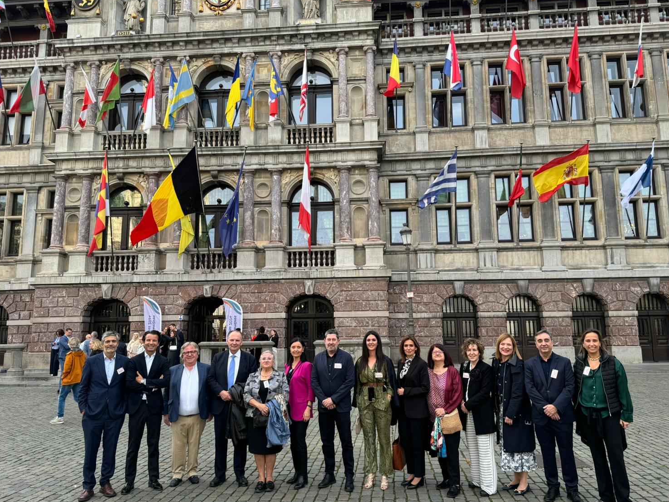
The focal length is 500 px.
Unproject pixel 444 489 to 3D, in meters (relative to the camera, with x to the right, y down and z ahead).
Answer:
(1.45, 3.15, 6.55)

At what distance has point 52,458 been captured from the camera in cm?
837

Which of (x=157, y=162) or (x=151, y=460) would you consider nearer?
(x=151, y=460)

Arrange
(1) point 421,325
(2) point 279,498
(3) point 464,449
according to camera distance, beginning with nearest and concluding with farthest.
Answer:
1. (2) point 279,498
2. (3) point 464,449
3. (1) point 421,325

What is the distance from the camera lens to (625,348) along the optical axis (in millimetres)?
20531

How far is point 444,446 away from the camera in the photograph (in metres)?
6.35

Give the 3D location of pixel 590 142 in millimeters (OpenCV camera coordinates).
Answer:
(11404, -4809, 22286)

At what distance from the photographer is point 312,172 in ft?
72.3

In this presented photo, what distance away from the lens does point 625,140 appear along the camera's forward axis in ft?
73.4

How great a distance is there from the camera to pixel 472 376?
6.58m

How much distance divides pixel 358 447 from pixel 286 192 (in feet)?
47.9

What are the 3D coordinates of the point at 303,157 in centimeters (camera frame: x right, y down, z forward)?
(-133, -406, 2190)

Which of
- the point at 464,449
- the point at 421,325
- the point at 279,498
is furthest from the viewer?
the point at 421,325

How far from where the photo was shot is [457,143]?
23.2m

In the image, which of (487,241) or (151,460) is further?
(487,241)

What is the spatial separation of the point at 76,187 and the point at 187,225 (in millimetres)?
6732

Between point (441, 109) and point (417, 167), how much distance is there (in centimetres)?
335

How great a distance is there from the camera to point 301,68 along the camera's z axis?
76.5 feet

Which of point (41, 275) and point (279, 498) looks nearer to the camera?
point (279, 498)

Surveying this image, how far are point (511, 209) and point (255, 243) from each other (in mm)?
11534

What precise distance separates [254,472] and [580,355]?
193 inches

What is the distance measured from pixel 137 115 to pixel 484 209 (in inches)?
667

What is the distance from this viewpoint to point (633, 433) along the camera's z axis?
9.37 meters
